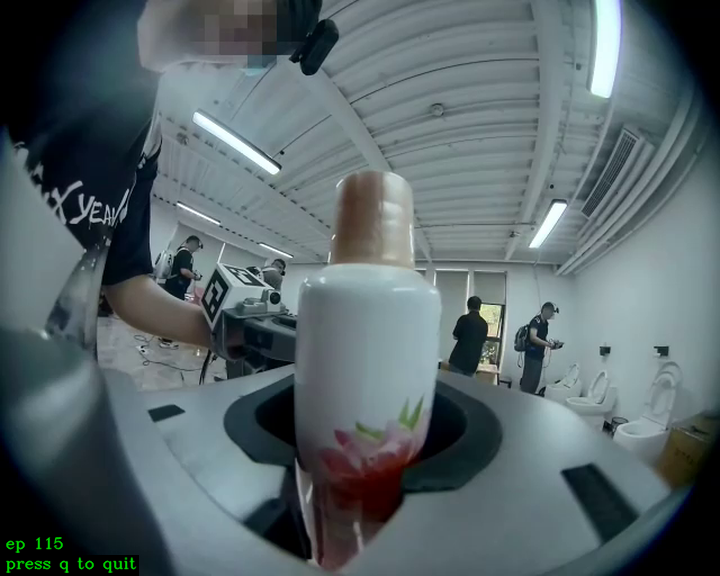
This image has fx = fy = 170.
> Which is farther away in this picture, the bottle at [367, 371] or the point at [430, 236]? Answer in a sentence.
That would be the point at [430, 236].
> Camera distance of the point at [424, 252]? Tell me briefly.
Roughly 384 cm from the viewpoint.
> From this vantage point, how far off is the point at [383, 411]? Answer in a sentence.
The depth is 5 cm.
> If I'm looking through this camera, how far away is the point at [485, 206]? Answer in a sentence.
It's about 211 cm away.
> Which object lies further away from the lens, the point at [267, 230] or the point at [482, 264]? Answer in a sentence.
I'd go with the point at [267, 230].
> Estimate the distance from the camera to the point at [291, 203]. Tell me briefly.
Roughly 314 cm from the viewpoint.
